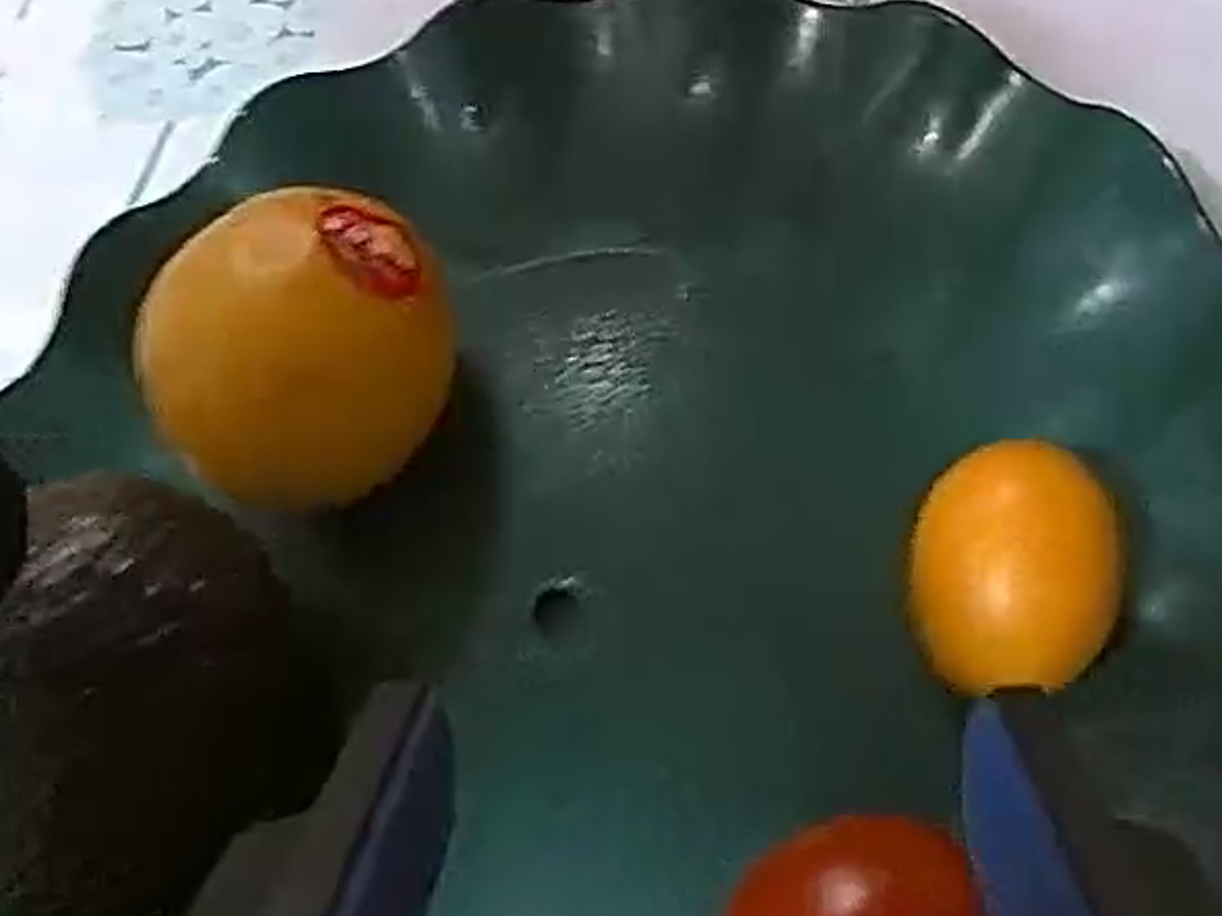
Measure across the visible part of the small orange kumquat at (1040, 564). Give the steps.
True size ≈ 3.2 cm
Edge pixels: (903, 575), (1130, 558)
Size in pixels = √((1130 - 903)² + (575 - 558)²) = 228 px
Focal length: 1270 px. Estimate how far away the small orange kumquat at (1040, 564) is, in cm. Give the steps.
Distance from the camera = focal length × true size / size in pixels = 1270 × 3.2 / 228 = 17.8 cm
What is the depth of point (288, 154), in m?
0.243
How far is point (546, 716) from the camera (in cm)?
19.3
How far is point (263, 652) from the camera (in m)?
0.176
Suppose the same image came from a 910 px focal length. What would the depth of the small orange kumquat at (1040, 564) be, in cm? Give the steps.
Distance from the camera = focal length × true size / size in pixels = 910 × 3.2 / 228 = 12.8 cm
